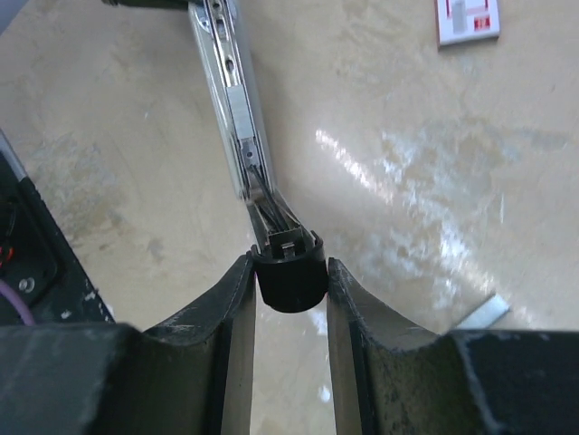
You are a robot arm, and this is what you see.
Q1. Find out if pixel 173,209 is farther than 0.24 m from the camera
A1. yes

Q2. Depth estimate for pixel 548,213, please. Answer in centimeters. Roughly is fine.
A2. approximately 22 cm

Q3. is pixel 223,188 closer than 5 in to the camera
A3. no

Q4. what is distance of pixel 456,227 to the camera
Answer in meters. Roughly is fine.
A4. approximately 0.24 m

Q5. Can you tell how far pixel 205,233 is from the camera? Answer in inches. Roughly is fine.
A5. approximately 12 in

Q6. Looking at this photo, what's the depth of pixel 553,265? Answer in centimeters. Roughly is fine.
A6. approximately 21 cm

